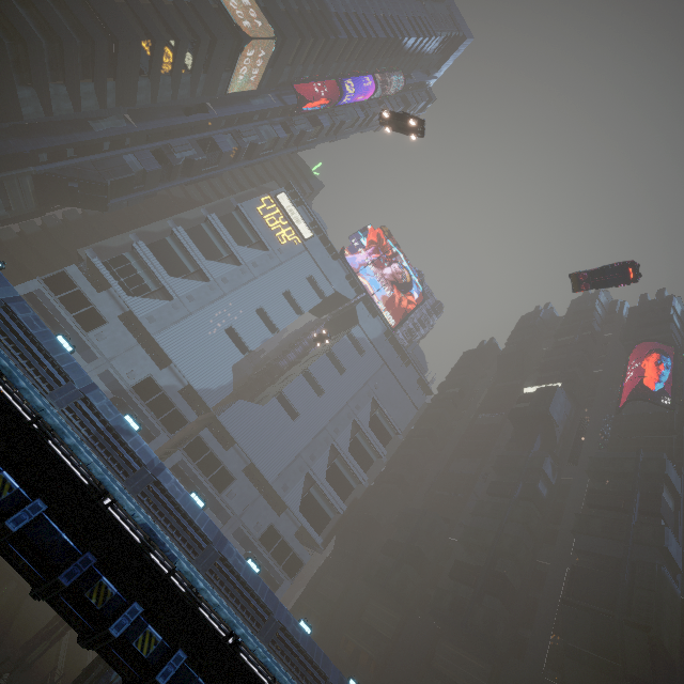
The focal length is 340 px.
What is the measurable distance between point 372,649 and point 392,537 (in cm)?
1641

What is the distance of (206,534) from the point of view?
20.2 meters

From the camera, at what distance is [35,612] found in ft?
109

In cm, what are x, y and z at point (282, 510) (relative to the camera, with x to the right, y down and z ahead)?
(-850, 2413, 4903)

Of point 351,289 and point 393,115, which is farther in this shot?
point 351,289

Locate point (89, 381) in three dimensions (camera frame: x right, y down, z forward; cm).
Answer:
(-1437, 222, 1944)

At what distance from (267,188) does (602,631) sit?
72.8 m

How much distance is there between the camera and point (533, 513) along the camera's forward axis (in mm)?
39469

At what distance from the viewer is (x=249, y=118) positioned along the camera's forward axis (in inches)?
2144

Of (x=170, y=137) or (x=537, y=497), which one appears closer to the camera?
(x=537, y=497)

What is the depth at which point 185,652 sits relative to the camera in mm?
6902

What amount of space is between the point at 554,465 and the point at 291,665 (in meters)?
40.2

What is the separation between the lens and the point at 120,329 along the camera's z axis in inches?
1682

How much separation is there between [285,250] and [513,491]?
49.7 meters

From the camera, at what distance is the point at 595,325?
214 ft

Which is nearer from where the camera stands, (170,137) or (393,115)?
(393,115)

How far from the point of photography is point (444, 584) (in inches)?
1661

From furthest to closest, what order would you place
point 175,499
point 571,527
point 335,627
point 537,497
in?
point 335,627 → point 537,497 → point 571,527 → point 175,499

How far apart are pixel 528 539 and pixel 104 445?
4311cm

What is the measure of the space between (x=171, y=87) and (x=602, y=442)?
72894mm

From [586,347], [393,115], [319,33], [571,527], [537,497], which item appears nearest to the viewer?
[393,115]

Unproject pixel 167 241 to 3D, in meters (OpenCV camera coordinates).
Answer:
(-25.23, -14.58, 49.38)

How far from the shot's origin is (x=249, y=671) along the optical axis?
23.6ft
